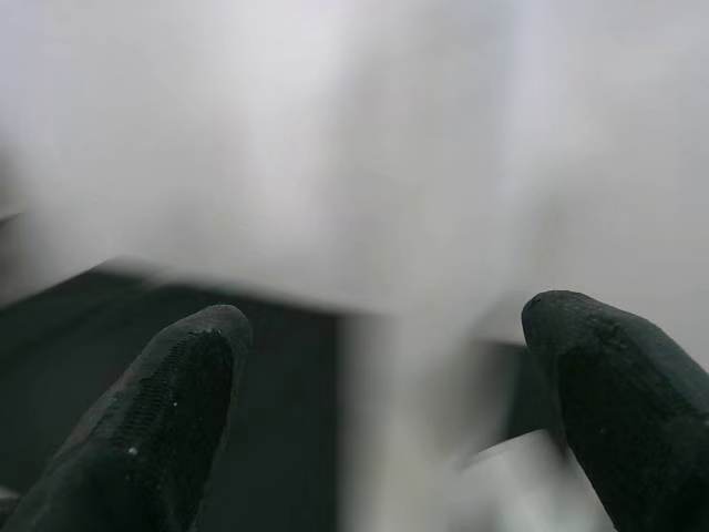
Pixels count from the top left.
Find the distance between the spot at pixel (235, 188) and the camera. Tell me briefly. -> Seen from the camera, the spot at pixel (235, 188) lies at a depth of 80.8 cm.
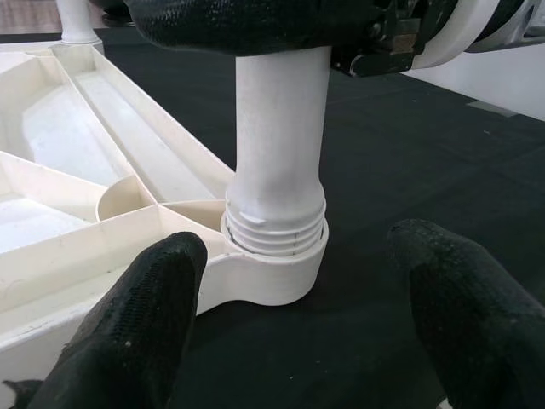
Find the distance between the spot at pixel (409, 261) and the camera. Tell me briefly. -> Seen from the camera, the spot at pixel (409, 261) lies at a depth of 8.5 cm.
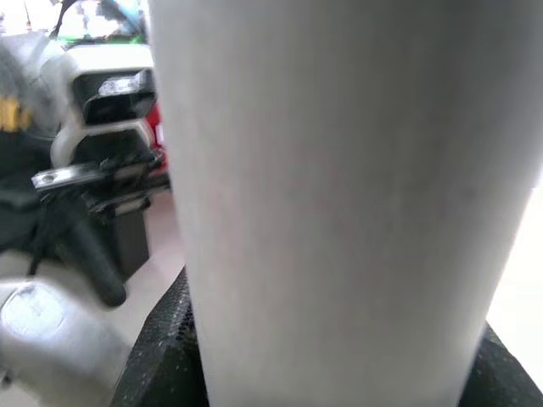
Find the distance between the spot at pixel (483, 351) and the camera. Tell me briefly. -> Seen from the camera, the spot at pixel (483, 351) lies at a depth of 6.5 cm.
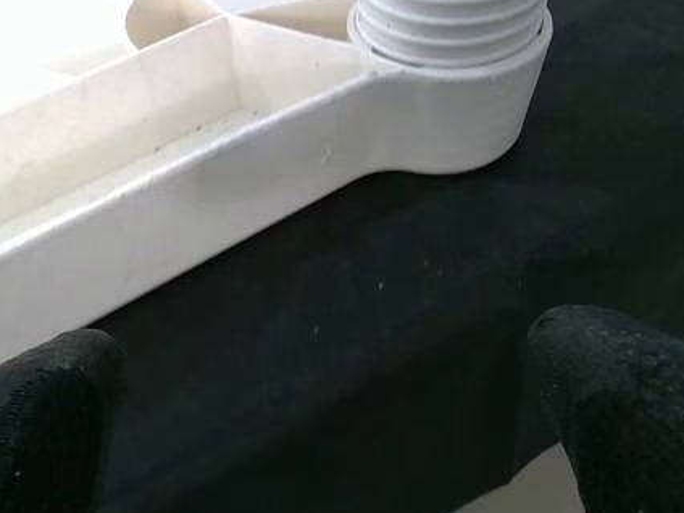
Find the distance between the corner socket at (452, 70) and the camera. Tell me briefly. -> Seen from the camera, the corner socket at (452, 70) lies at a depth of 20.7 cm.
